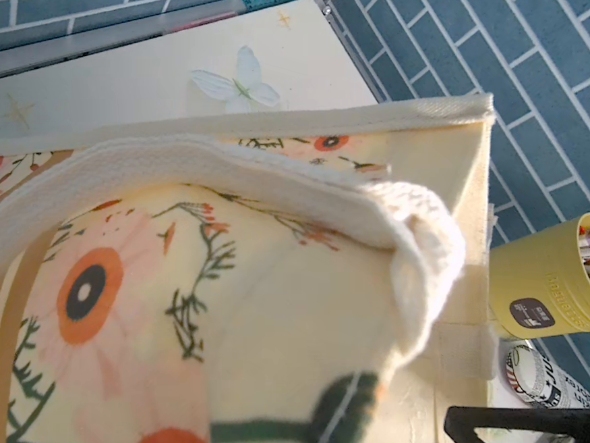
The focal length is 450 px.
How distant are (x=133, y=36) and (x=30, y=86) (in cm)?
13.4

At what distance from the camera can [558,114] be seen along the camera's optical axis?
61.1 cm

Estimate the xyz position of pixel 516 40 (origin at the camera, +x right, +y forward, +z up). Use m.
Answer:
(0.267, 0.603, 0.210)

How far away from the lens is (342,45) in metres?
0.714

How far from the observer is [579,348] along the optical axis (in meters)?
0.718

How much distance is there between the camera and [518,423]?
0.249 metres

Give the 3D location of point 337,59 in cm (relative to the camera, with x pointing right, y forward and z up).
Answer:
(5.3, 64.2, 21.0)

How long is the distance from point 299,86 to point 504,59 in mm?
265

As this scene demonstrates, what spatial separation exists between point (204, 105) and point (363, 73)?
32.3 cm

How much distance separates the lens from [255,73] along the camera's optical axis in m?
0.547

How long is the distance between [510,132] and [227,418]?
0.652 m

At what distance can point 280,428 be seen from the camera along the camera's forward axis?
84 mm

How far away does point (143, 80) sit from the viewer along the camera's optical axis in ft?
1.487

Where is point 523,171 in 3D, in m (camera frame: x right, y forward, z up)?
(0.300, 0.664, 0.064)

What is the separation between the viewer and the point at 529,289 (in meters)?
0.557

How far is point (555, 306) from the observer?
541 mm
